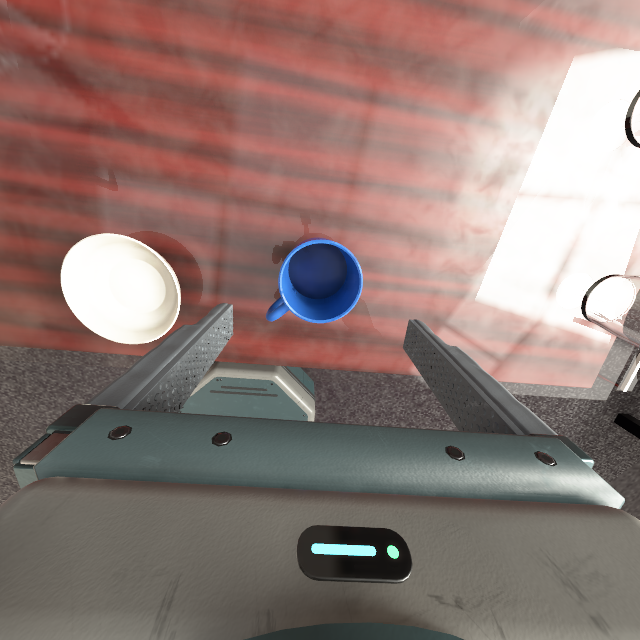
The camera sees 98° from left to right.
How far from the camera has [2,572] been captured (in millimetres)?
40

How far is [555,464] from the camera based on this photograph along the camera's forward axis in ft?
0.231

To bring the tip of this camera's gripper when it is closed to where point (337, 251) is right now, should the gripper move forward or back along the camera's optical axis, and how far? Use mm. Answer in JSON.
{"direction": "forward", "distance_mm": 156}

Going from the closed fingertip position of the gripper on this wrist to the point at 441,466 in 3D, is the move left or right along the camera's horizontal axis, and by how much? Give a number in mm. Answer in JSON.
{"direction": "right", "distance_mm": 29}

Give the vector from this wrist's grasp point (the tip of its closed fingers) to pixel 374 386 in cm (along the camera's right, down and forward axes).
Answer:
(26.6, 32.0, 115.3)

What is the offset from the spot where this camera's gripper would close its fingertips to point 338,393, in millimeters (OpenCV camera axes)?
(90, 355, 1157)

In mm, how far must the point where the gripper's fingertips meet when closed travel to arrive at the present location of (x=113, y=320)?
318

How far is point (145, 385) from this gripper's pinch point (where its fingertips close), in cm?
12.5

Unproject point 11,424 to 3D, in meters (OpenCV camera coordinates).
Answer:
(-1.479, 0.501, 1.335)

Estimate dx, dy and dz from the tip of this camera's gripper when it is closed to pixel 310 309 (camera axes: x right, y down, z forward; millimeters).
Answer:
(-12, -18, 131)

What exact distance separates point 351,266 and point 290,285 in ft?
0.274

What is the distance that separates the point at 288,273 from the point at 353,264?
0.100 m

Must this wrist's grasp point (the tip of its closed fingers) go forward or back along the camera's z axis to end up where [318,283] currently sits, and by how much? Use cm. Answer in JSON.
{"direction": "forward", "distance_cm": 16.9}

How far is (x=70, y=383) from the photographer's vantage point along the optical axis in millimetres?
1278

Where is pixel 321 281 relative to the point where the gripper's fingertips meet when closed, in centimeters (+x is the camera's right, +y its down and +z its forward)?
(0.2, -5.7, 16.8)

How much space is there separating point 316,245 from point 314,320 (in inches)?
4.31

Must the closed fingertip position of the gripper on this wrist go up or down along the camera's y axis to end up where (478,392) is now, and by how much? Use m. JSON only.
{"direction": "down", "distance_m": 0.026}

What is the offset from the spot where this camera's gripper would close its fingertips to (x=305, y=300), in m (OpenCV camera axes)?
(-0.020, -0.031, 0.158)

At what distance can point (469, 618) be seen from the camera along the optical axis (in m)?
0.040

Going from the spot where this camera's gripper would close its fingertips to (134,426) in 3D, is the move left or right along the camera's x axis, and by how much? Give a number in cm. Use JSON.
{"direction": "left", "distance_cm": 4.6}
